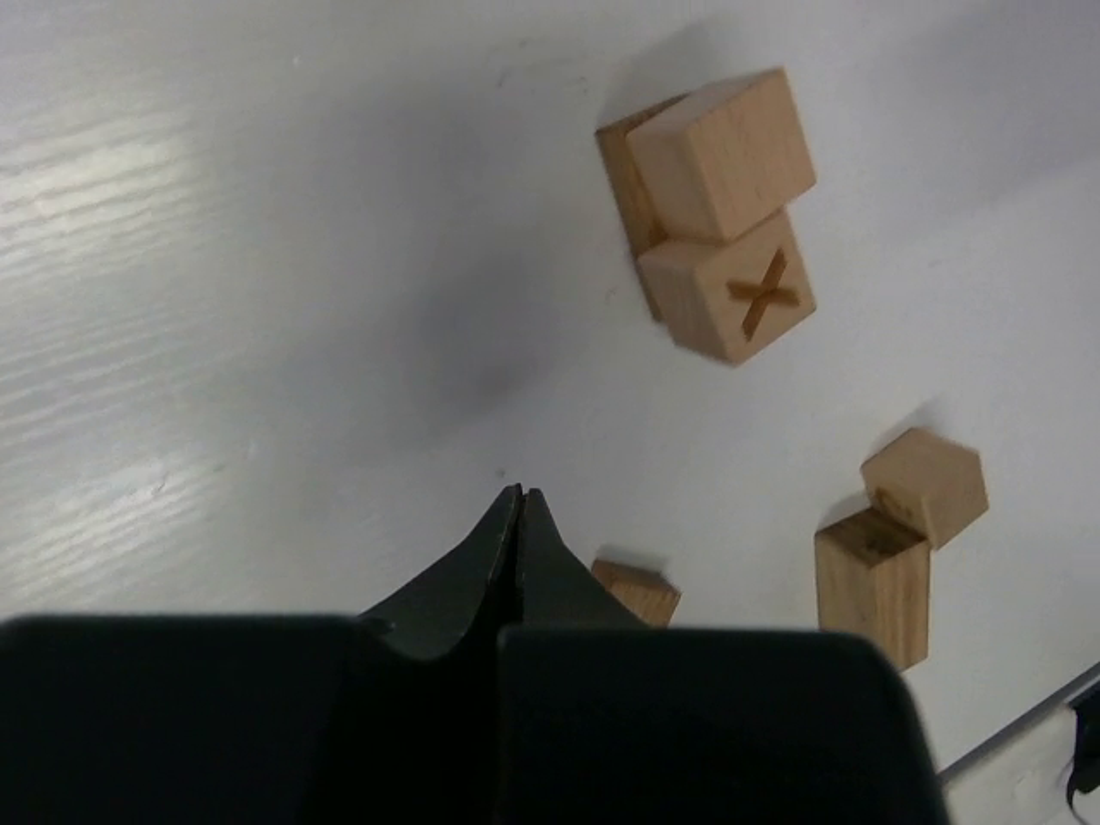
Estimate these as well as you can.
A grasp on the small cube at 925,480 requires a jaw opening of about 1.4 inches.
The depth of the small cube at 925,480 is 9.7 inches.
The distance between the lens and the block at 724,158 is 6.1 inches.
